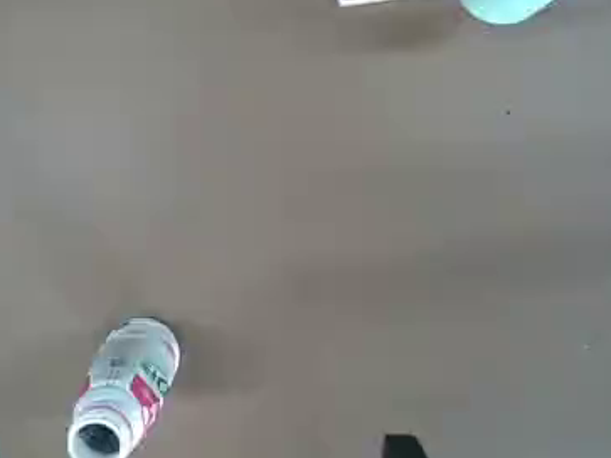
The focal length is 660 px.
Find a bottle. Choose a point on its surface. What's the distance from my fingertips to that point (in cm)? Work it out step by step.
Where the fingertips would meet: at (195, 443), depth ≈ 15.6 cm
Bottle: at (135, 364), depth ≈ 48.3 cm
Forward = object depth − fingertip depth = 48.3 − 15.6 = 32.7 cm
Right of the fingertips ≈ -6.2 cm
Down from the fingertips ≈ 4.8 cm
Distance = √(forward² + right² + down²) = √(32.7² + (-6.2)² + 4.8²) = 33.6 cm
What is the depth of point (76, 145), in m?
0.571
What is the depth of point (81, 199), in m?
0.576
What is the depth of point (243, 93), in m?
0.564
